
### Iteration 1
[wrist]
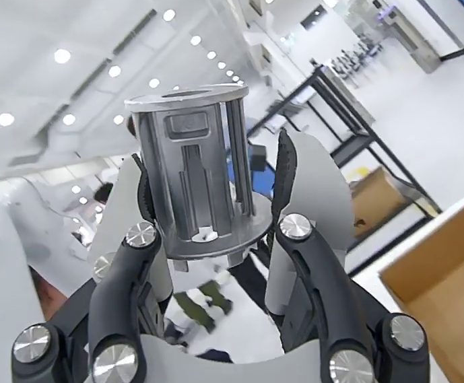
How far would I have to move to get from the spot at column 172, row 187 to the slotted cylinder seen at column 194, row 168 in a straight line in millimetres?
10 mm

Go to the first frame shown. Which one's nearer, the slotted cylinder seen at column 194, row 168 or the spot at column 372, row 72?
The slotted cylinder seen at column 194, row 168

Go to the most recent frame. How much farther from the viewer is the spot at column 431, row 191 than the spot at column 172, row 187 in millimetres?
1841 mm


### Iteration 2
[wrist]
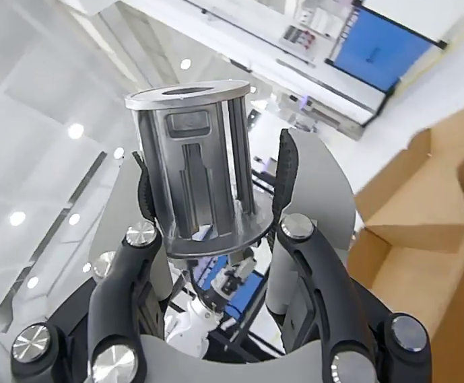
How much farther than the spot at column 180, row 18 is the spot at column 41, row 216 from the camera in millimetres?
989 mm

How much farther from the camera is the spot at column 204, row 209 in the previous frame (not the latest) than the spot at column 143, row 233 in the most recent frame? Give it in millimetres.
23 mm

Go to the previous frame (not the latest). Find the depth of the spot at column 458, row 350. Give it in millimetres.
395 mm

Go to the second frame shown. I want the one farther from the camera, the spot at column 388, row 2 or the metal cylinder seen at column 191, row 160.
The spot at column 388, row 2

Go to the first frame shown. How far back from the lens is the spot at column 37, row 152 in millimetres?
5113 mm

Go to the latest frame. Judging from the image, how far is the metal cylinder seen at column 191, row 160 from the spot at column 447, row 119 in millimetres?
630 mm

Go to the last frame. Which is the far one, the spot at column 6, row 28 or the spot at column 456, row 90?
The spot at column 6, row 28

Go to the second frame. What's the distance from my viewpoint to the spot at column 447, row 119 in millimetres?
566 mm

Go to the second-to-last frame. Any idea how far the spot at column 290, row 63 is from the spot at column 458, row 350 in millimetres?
5246 mm

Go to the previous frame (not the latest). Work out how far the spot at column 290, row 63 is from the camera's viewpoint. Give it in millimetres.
5070 mm

